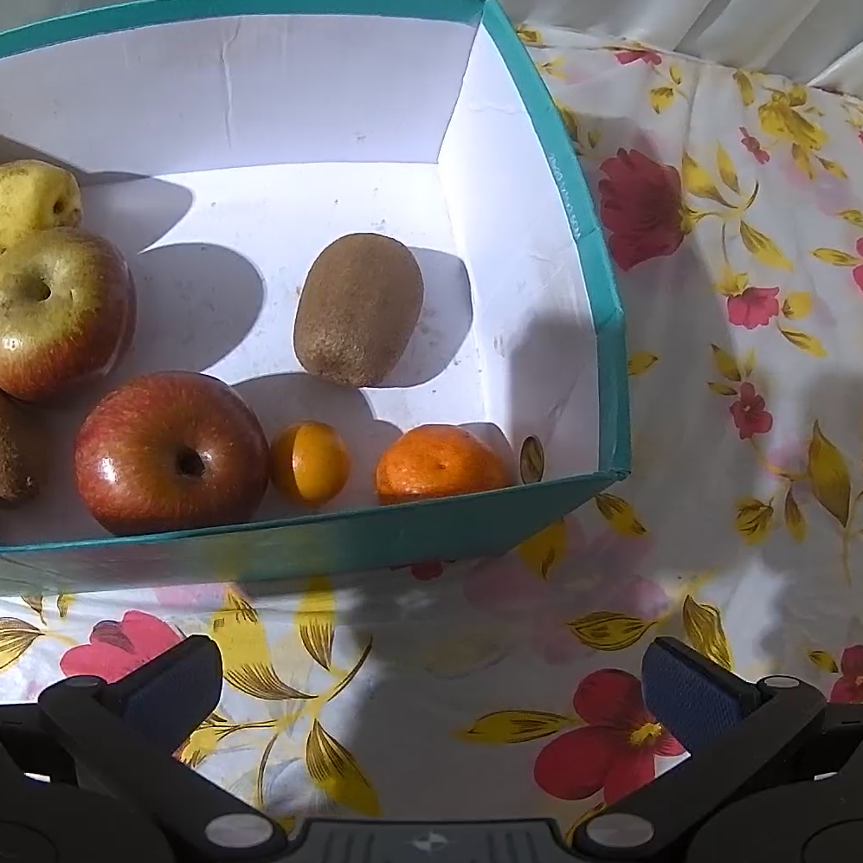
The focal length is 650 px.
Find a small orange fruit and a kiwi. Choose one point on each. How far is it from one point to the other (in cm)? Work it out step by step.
Small orange fruit: pixel (437, 460), depth ≈ 22.8 cm
Kiwi: pixel (360, 296), depth ≈ 23.7 cm
Gap in the image plane ≈ 6.9 cm
Depth gap = 23.7 - 22.8 = 0.9 cm
Straight-line distance = sqrt(gap in the image plane^2 + depth gap^2) = sqrt(6.9^2 + 0.9^2) = 7.0 cm
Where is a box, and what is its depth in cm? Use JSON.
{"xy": [226, 132], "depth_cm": 26.1}
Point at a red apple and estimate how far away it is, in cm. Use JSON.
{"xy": [172, 448], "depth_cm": 19.7}
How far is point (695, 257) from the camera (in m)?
0.315
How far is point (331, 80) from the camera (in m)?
0.240
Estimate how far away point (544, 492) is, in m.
0.159
